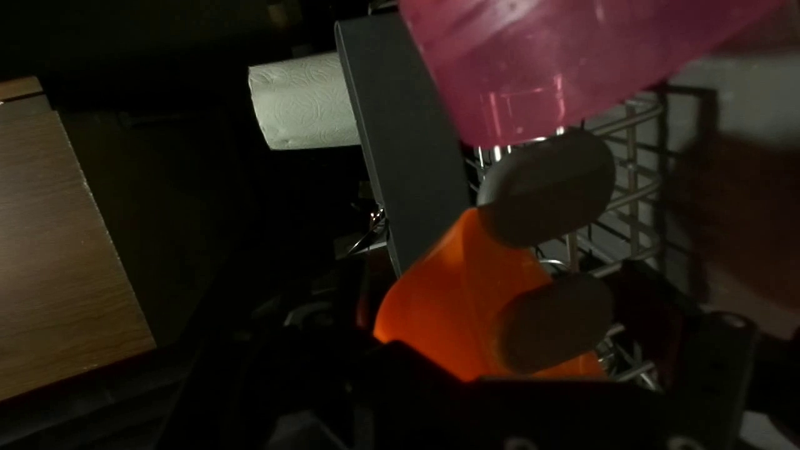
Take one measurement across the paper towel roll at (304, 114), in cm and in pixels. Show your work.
Real span ≈ 12.9 cm
Edges: (295, 59), (310, 147)
Span in pixels = √((310 - 295)² + (147 - 59)²) = 89 px
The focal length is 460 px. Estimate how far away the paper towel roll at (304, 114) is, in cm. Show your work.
Distance from the camera = focal length · real span / span in pixels = 460 · 12.9 / 89 = 66.7 cm
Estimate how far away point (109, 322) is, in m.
0.636
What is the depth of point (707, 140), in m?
0.208
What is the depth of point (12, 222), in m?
0.586
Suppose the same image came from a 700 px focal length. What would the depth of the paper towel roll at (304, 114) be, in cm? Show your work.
Distance from the camera = focal length · real span / span in pixels = 700 · 12.9 / 89 = 101.5 cm
